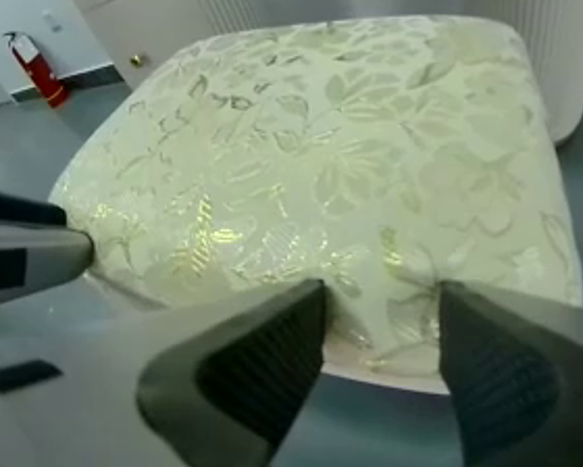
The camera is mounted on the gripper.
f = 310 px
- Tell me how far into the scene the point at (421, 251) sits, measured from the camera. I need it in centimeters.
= 11.4
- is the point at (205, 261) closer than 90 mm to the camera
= No
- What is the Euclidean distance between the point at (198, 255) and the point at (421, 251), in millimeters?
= 95
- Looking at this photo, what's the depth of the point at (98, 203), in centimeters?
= 18.3
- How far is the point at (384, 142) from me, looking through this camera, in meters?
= 0.130
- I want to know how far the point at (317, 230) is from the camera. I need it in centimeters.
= 13.0
